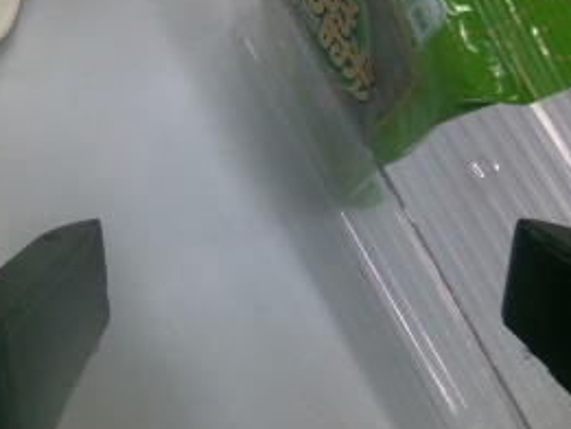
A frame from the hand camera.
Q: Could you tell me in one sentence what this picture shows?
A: Two dark gripper fingers reach in above a pale surface, where a clear plastic container with a ribbed base holds a shiny green packet.
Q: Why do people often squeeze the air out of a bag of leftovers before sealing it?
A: Less air in the bag helps the food stay fresh for longer.
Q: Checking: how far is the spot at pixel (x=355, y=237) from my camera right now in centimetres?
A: ~21.9cm
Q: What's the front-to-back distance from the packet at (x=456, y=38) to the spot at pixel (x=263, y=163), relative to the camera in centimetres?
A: ~13.0cm
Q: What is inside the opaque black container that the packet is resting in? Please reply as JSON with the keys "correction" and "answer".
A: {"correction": "The container is clear and see-through, not opaque black.", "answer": "a shiny green packet"}
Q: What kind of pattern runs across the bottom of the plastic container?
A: Parallel raised ridges
